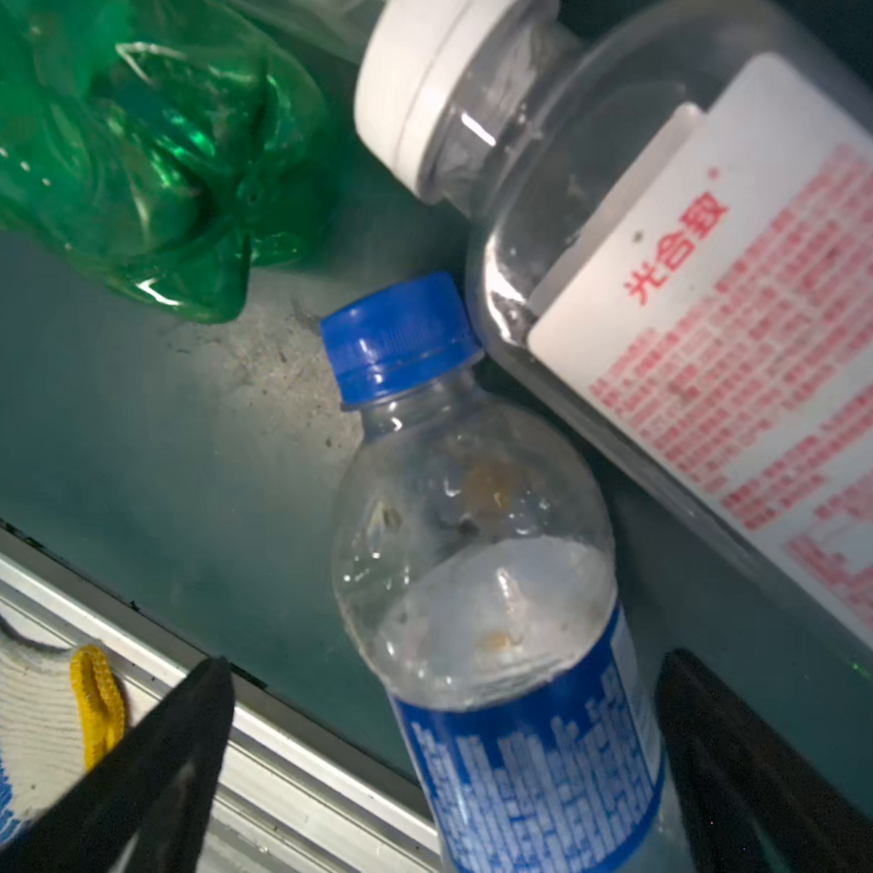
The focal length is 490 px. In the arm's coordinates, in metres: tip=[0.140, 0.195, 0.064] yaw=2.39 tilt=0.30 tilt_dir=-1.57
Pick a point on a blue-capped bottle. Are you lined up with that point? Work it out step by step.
Blue-capped bottle: pixel (445, 644)
Spot straight below the gripper: (425, 681)
Offset right in the image ≈ 0.003 m
Offset up in the image ≈ 0.010 m
Image right, in the arm's axes = (cos(yaw), sin(yaw)) = (cos(2.39), sin(2.39)) = (-0.731, 0.683)
Image up, in the arm's axes = (-sin(yaw), cos(yaw)) = (-0.683, -0.731)
Move = offset right × image right + offset up × image up = 0.003 × (-0.731, 0.683) + 0.010 × (-0.683, -0.731) = (-0.009, -0.005) m
Target = tip + move = (0.140, 0.195) + (-0.009, -0.005) = (0.131, 0.190) m
Length of the move = √((-0.009)² + (-0.005)²) = 0.010 m
Lined up (within 0.02 m)? 0.010 < 0.02, so yes
